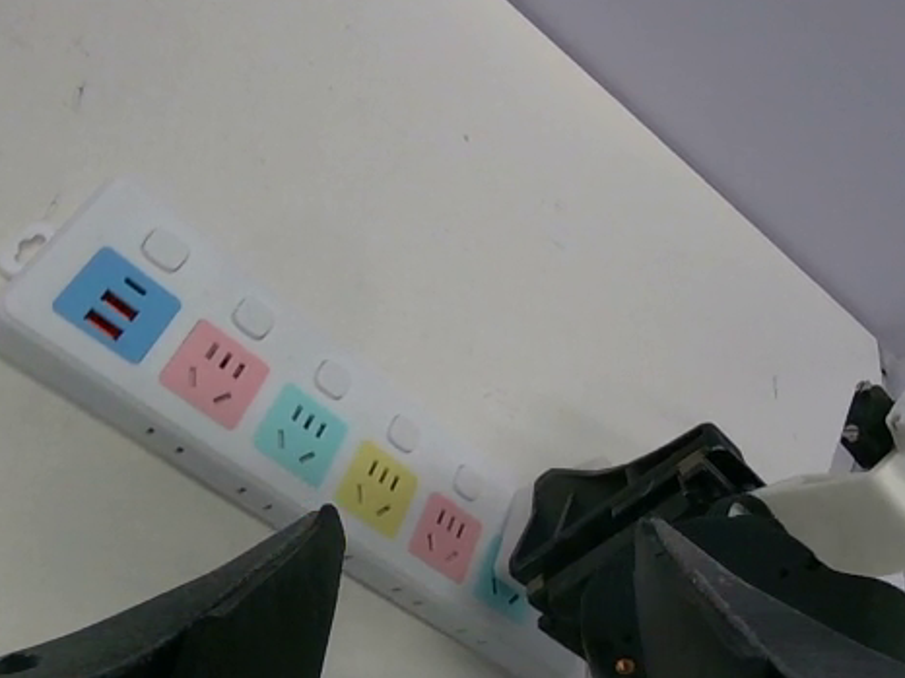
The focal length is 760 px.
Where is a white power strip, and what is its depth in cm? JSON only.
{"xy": [127, 315], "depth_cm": 28.5}
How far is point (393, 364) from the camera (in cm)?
39.6
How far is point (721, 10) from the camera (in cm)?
53.4
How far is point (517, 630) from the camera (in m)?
0.376
